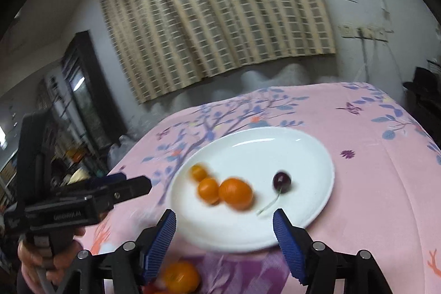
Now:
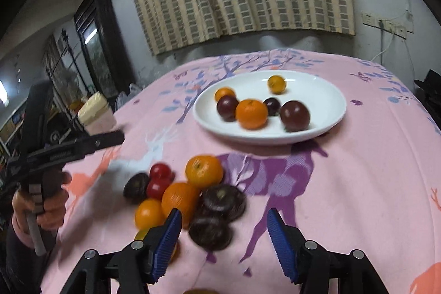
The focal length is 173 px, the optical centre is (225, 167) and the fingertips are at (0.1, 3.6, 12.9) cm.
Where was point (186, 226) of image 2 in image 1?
out of view
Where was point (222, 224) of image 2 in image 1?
out of view
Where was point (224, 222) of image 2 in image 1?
out of view
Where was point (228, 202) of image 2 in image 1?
out of view
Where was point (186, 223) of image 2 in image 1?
out of view
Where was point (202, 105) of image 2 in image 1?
[179, 186]
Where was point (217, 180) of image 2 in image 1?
[192, 290]
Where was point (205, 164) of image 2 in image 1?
[180, 276]
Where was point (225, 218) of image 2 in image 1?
out of view
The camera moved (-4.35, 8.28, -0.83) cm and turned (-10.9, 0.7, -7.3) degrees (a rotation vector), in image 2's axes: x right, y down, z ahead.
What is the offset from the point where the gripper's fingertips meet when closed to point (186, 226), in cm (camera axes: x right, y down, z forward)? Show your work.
In image 1: out of view, so can't triangulate
Depth ≈ 15.5 cm
Right of the camera ≈ -3.7 cm
Down from the camera ≈ 5.6 cm
Offset = (right, down, depth) − fingertips = (-3.7, 5.6, 15.5) − (0.1, 3.6, 12.9) = (-3.8, 2.0, 2.6) cm
Would closing now pinch that exact spot? no
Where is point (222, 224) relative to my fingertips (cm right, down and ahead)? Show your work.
In image 1: out of view, so can't triangulate
Depth ≈ 13.9 cm
Right of the camera = (x − centre x) × depth / focal length = (222 − 225) × 13.9 / 173 = -0.2 cm
Down from the camera = (y − centre y) × depth / focal length = (224 − 167) × 13.9 / 173 = 4.6 cm
Offset = (right, down, depth) − fingertips = (-0.2, 4.6, 13.9) − (0.1, 3.6, 12.9) = (-0.3, 1.0, 1.0) cm
Would closing now pinch that exact spot? maybe
